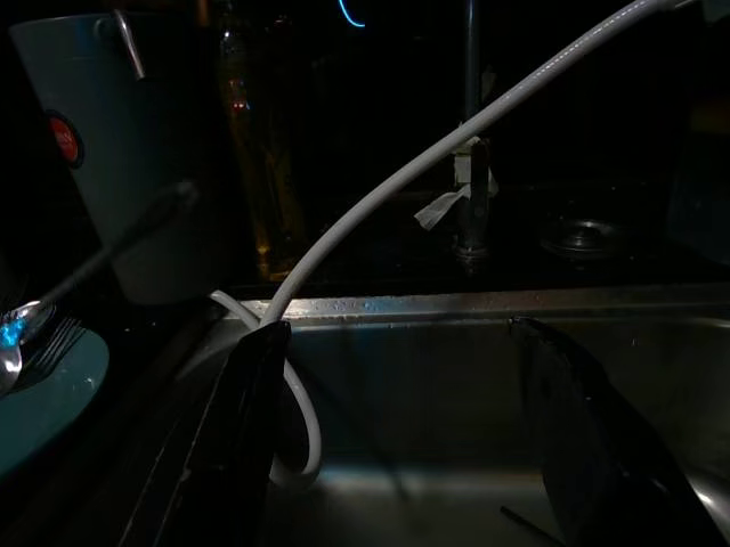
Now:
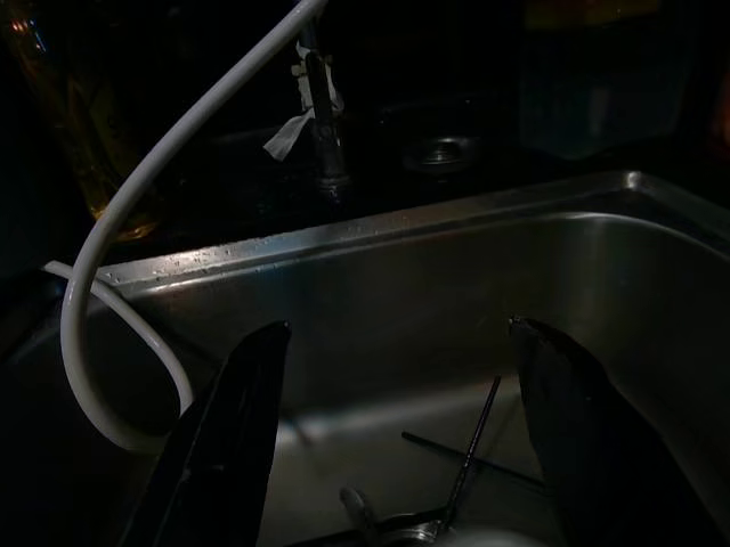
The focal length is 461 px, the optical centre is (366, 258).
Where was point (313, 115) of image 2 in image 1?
[467, 195]
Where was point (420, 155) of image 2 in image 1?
[558, 238]
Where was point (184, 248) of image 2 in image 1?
[329, 295]
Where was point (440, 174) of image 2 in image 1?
[579, 261]
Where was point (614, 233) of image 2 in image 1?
out of view
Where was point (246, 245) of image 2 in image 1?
[383, 301]
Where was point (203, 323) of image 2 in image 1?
[332, 365]
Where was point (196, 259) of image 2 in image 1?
[336, 306]
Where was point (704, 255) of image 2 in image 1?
out of view
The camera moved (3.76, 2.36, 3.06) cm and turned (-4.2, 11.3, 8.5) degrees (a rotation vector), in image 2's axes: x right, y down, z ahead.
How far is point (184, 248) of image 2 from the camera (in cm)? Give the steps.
Same point in image 1: (329, 295)
Lens distortion: small
Without the rotation = (329, 295) rotated by (4.2, -11.3, -8.5) degrees = (239, 274)
Shift in x = 239 - 184 = 55 px
Pixels from centre = 239 - 366 = -127 px
Depth = (focal length · move right - pixels from centre · move ahead) / shift = (461 · 3.76 - (-127) · 3.06) / 55 = (1733.36 - (-388.62)) / 55 = 2121.98 / 55 = 38.6 cm
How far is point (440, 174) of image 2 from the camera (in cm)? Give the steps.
Same point in image 1: (579, 261)
Lens distortion: small
Without the rotation = (579, 261) rotated by (4.2, -11.3, -8.5) degrees = (473, 205)
Shift in x = 473 - 440 = 33 px
Pixels from centre = 473 - 366 = 107 px
Depth = (focal length · move right - pixels from centre · move ahead) / shift = (461 · 3.76 - 107 · 3.06) / 33 = (1733.36 - 327.42) / 33 = 1405.94 / 33 = 42.6 cm
